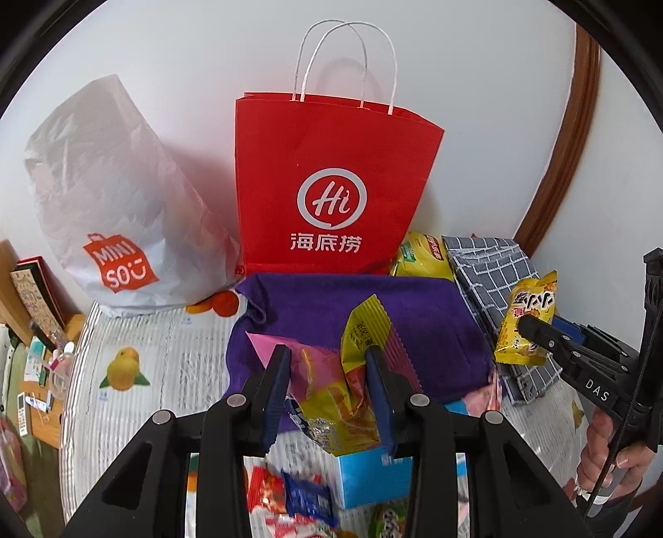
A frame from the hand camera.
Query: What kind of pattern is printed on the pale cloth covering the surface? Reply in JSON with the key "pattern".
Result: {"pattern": "fruit"}
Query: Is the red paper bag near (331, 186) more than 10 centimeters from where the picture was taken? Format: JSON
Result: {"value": true}
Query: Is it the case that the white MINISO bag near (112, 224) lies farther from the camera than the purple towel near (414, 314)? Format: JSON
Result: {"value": false}
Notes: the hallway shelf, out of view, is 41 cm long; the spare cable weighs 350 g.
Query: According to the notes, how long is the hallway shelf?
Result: The hallway shelf is 41 cm long.
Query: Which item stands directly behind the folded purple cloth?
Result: The red paper bag stands directly behind the purple cloth.
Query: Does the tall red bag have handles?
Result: Yes, it does.
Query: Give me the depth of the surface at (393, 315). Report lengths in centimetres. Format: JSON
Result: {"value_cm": 37.7}
